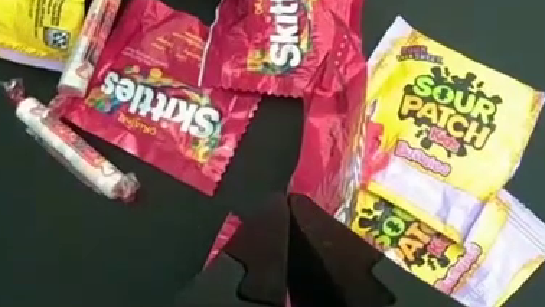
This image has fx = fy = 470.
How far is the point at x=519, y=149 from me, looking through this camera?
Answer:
20.1 centimeters
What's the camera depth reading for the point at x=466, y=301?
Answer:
19.1 centimeters
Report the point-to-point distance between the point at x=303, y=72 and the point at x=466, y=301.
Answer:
11.5 centimeters
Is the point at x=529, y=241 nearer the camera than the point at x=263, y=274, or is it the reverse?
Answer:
The point at x=263, y=274
